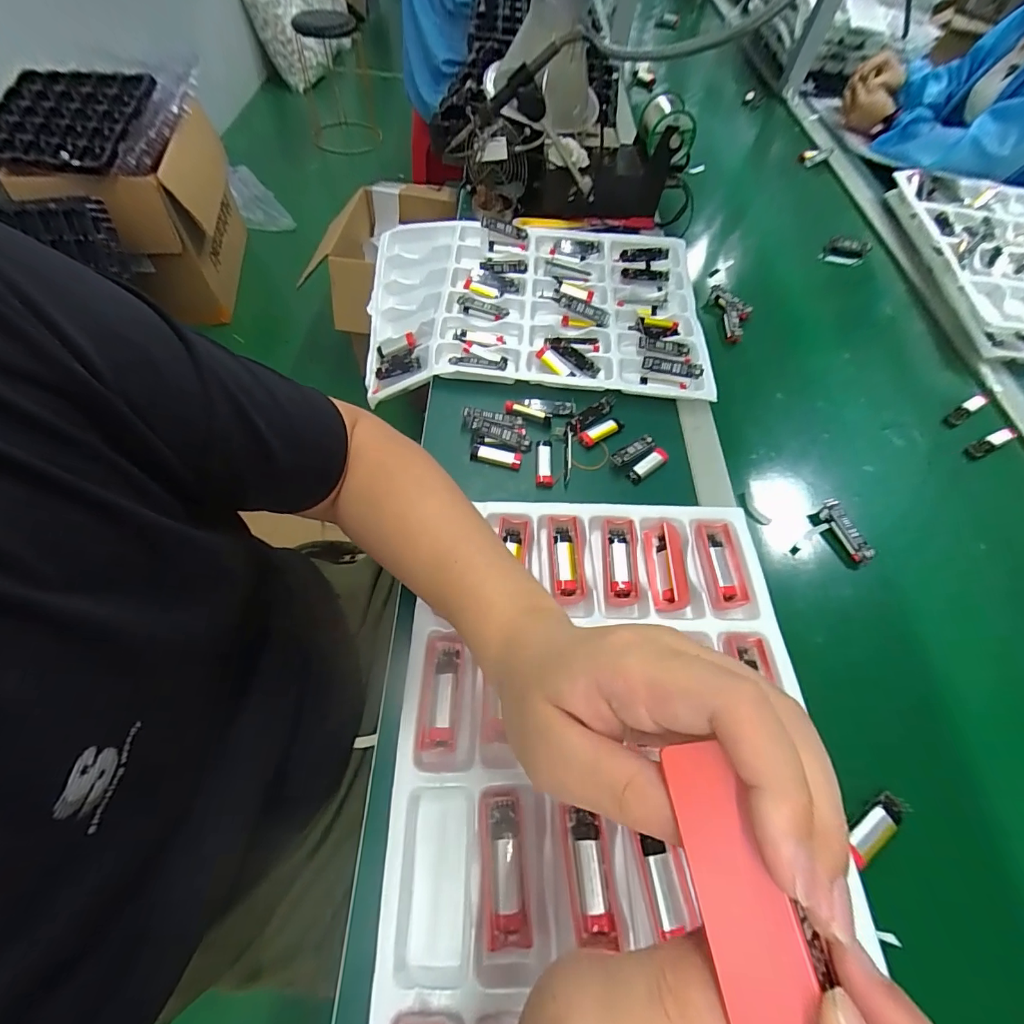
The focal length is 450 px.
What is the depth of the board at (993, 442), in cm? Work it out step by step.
Edges: (966, 457), (1014, 430)
Real span ≈ 7.0 cm
Span in the image = √((1014 - 966)² + (457 - 430)²) = 55 px
Distance from the camera = focal length · real span / span in the image = 450 · 7.0 / 55 = 57.3 cm
